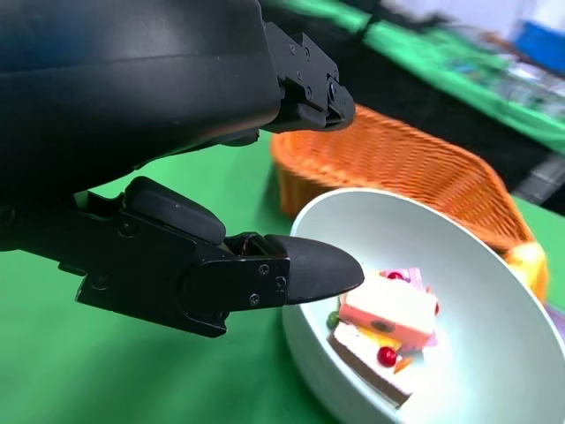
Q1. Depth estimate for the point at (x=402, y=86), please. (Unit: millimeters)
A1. Approx. 857 mm.

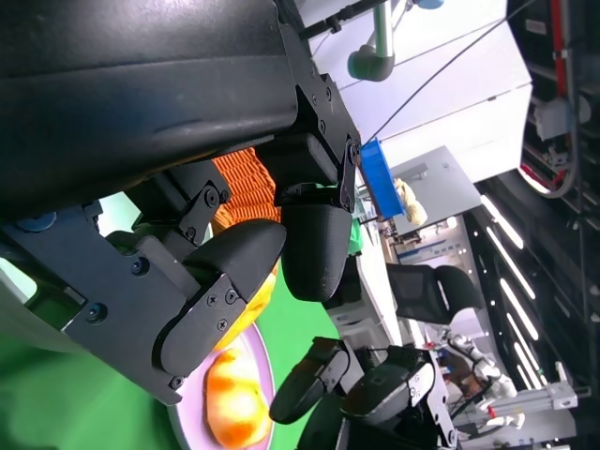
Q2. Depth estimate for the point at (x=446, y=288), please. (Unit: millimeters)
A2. Approx. 2005 mm.

